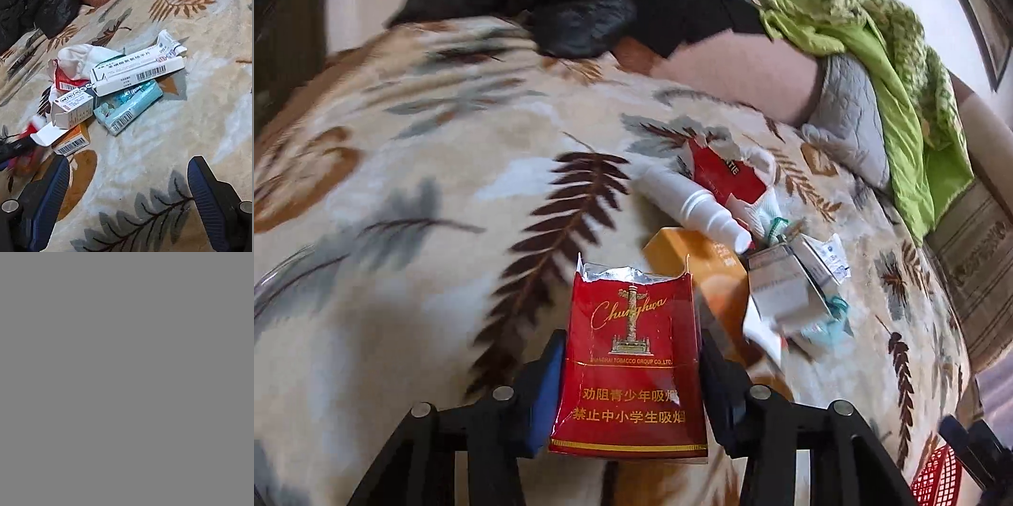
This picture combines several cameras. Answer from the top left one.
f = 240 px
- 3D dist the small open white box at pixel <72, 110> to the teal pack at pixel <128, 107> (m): 0.06
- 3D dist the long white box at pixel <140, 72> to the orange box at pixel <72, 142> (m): 0.12
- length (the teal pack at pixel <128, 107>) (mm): 78
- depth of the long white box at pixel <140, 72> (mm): 274
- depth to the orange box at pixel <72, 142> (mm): 285
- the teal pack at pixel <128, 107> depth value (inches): 10
